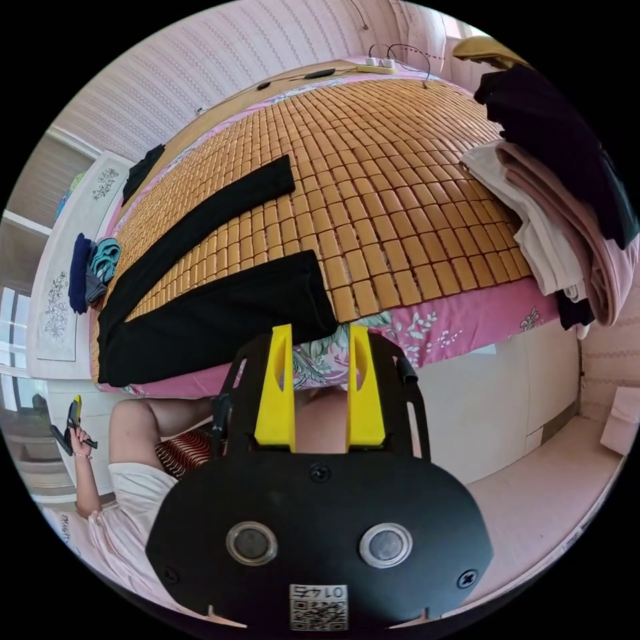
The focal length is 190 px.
What depth would a depth sensor at the camera report for the spot at pixel (x=295, y=282)? Answer: 23.7 cm
What's the range from the camera to the spot at pixel (x=369, y=319)? Answer: 22.0 cm
Tell me the distance from the camera to the spot at pixel (x=455, y=331). Answer: 19.9 cm
Please report the distance between the lens and the spot at pixel (x=251, y=335). Answer: 25.6 cm
Say the depth of the spot at pixel (x=265, y=284). Answer: 25.1 cm
Now find how far the spot at pixel (x=251, y=335) is from the spot at pixel (x=315, y=324). Answer: 9.6 cm
Please tell me the depth of the spot at pixel (x=315, y=324) as seen from the camera. Answer: 23.0 cm
